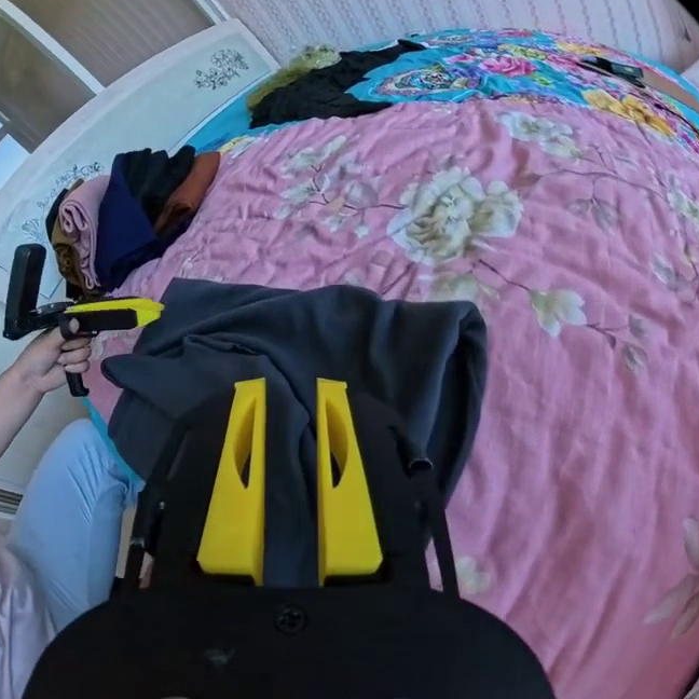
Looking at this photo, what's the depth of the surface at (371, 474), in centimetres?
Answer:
About 7.8 cm.
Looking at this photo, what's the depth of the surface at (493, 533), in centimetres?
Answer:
About 16.5 cm.
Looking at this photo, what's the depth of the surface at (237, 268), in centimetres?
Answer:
About 40.2 cm.
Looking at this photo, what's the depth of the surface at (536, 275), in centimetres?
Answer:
About 24.5 cm.
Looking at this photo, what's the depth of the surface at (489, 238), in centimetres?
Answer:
About 28.4 cm.
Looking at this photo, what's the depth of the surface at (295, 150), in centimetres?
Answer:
About 53.4 cm.
